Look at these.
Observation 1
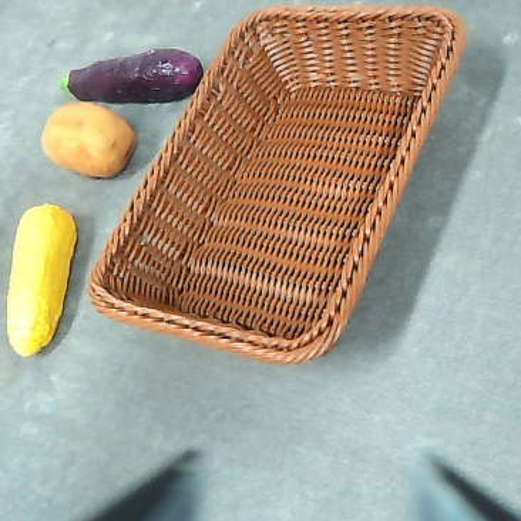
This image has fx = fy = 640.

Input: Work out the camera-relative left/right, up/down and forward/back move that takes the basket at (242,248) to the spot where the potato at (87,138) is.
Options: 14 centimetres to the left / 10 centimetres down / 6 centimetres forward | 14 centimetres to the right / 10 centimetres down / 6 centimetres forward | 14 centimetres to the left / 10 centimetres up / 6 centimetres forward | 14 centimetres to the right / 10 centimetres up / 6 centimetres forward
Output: 14 centimetres to the left / 10 centimetres up / 6 centimetres forward
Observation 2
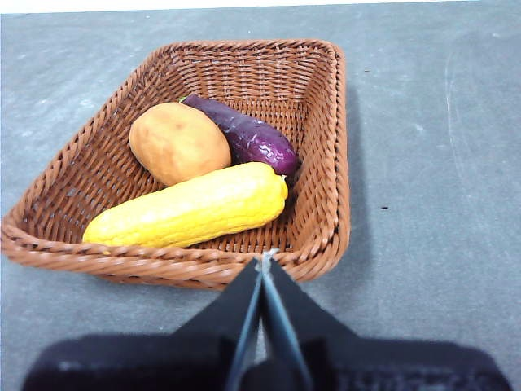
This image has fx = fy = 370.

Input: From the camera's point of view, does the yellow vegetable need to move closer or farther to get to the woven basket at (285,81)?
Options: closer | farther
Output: farther
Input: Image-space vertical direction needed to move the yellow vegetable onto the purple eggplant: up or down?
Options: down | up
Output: up
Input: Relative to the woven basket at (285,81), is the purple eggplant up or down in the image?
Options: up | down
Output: down
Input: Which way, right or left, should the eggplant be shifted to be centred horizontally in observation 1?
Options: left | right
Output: right
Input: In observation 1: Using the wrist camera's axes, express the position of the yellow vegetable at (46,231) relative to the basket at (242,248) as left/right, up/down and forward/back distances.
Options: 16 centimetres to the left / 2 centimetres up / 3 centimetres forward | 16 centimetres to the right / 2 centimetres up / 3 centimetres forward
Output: 16 centimetres to the left / 2 centimetres up / 3 centimetres forward
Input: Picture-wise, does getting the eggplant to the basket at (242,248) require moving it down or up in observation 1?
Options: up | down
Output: down
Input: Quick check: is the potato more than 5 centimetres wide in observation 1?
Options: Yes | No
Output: Yes
